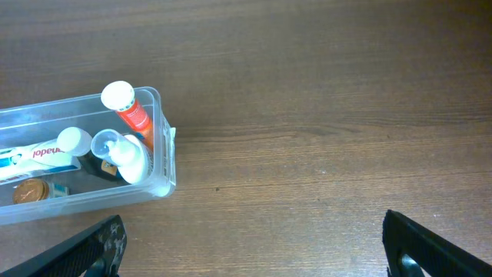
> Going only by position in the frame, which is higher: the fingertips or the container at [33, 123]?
The container at [33, 123].
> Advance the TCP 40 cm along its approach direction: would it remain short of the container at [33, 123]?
No.
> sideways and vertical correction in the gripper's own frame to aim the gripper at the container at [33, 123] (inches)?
Left 11.6 in and down 2.1 in.
